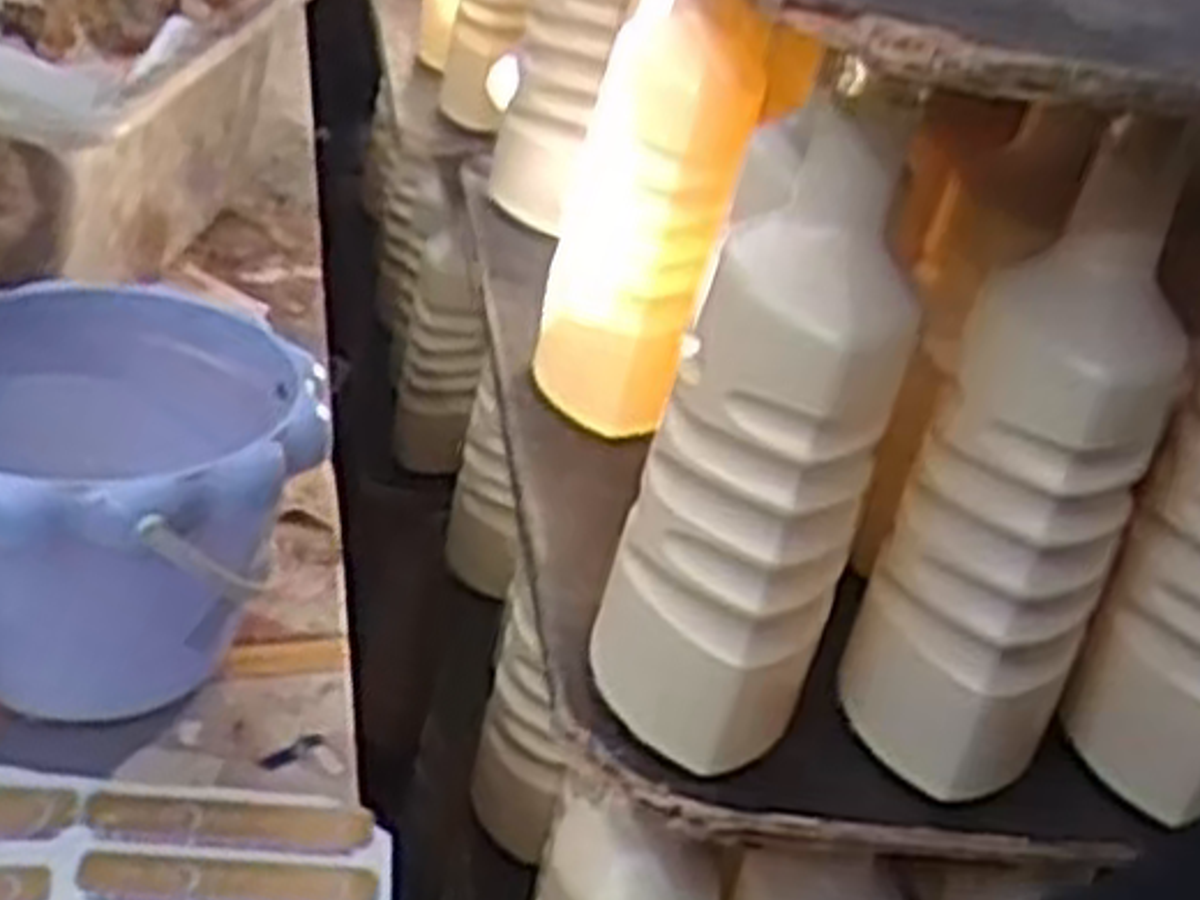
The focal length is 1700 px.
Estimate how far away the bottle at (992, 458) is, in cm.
56.3
